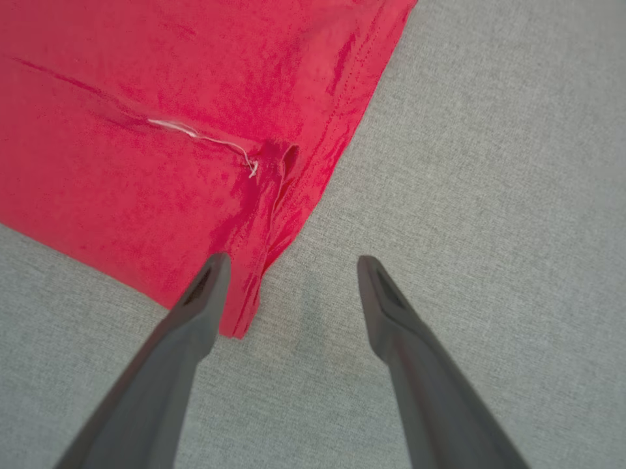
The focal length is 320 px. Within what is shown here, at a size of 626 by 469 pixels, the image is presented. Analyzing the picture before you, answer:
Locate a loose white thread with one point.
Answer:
(192,134)

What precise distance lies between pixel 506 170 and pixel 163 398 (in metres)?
0.225

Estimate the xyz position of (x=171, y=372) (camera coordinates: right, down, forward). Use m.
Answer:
(-0.031, 0.031, 0.068)

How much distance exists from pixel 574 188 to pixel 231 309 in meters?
0.232

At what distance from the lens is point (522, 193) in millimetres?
213

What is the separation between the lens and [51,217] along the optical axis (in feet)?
0.528

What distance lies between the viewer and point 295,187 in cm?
17.9

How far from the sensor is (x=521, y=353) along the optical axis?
0.675 ft

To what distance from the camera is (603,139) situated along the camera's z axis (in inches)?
9.13

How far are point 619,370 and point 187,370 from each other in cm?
27.8

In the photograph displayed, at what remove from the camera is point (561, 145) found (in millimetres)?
223

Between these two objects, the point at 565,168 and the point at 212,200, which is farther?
the point at 565,168

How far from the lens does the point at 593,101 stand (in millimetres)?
234

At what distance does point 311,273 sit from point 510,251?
12.5 centimetres

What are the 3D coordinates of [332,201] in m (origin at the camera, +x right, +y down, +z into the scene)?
(0.011, -0.019, 0.190)

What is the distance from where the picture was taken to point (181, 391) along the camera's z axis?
0.070 meters

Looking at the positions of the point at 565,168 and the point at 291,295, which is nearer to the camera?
the point at 291,295

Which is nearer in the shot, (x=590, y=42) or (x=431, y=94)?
(x=431, y=94)
